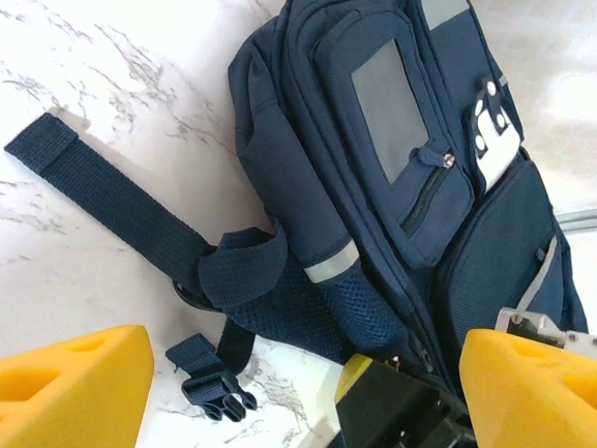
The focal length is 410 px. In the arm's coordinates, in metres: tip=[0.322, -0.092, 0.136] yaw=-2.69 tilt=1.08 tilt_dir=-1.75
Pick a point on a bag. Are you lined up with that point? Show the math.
Bag: at (388, 167)
Spot straight below the gripper: (95, 340)
Gap right in the image ≈ 0.141 m
Gap up in the image ≈ 0.109 m
Image right, in the arm's axes = (cos(yaw), sin(yaw)) = (cos(-2.69), sin(-2.69)) = (-0.900, -0.436)
Image up, in the arm's axes = (-sin(yaw), cos(yaw)) = (0.436, -0.900)
Move = gap right × image right + gap up × image up = 0.141 × (-0.900, -0.436) + 0.109 × (0.436, -0.900) = (-0.079, -0.160) m
Target = tip + move = (0.322, -0.092) + (-0.079, -0.160) = (0.243, -0.252) m
Length of the move = √((-0.079)² + (-0.160)²) = 0.178 m
Lined up (within 0.02 m)? 0.178 ≥ 0.02, so no
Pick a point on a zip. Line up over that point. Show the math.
Zip: at (411, 224)
Spot straight below the gripper: (95, 340)
Gap right in the image ≈ 0.170 m
Gap up in the image ≈ 0.078 m
Image right, in the arm's axes = (cos(yaw), sin(yaw)) = (cos(-2.69), sin(-2.69)) = (-0.900, -0.436)
Image up, in the arm's axes = (-sin(yaw), cos(yaw)) = (0.436, -0.900)
Move = gap right × image right + gap up × image up = 0.170 × (-0.900, -0.436) + 0.078 × (0.436, -0.900) = (-0.119, -0.144) m
Target = tip + move = (0.322, -0.092) + (-0.119, -0.144) = (0.203, -0.236) m
Length of the move = √((-0.119)² + (-0.144)²) = 0.187 m
Already lined up (within 0.02 m)? 0.187 ≥ 0.02, so no
